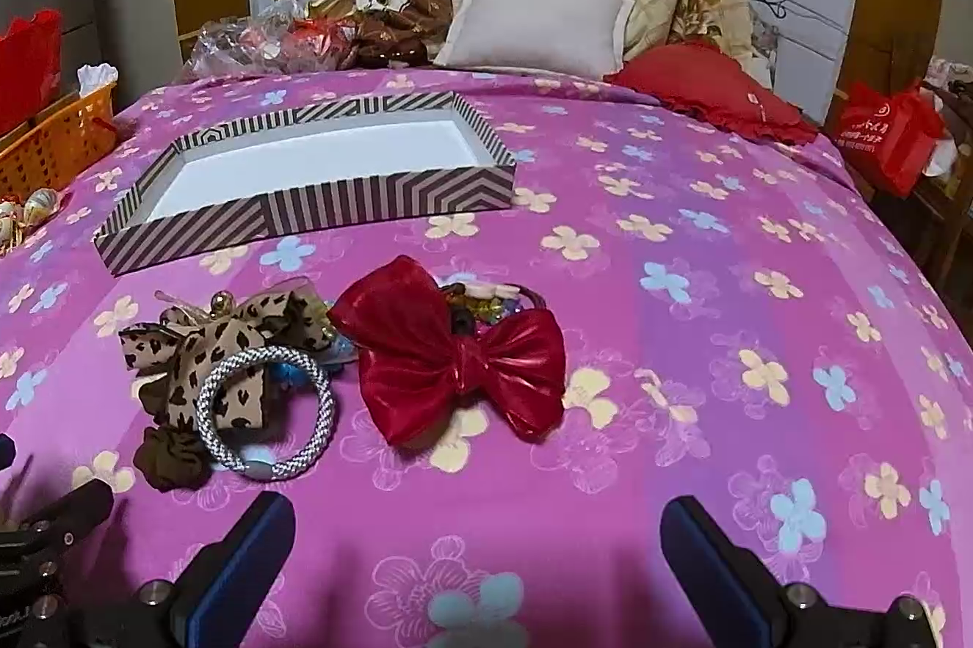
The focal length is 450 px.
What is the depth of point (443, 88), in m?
0.516
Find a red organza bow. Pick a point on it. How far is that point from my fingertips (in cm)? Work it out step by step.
Where the fingertips would meet: pixel (475, 492), depth ≈ 12.9 cm
Red organza bow: pixel (413, 365), depth ≈ 18.5 cm
Ahead = object depth − fingertip depth = 18.5 − 12.9 = 5.6 cm
Right of the fingertips ≈ -2.5 cm
Down from the fingertips ≈ -3.8 cm
Distance = √(ahead² + right² + down²) = √(5.6² + (-2.5)² + (-3.8)²) = 7.2 cm
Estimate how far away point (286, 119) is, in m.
0.413
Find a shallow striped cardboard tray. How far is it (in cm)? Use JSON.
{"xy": [131, 243], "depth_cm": 25.5}
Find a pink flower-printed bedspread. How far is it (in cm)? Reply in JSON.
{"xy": [478, 633], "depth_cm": 13.9}
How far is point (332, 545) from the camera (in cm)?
15.8
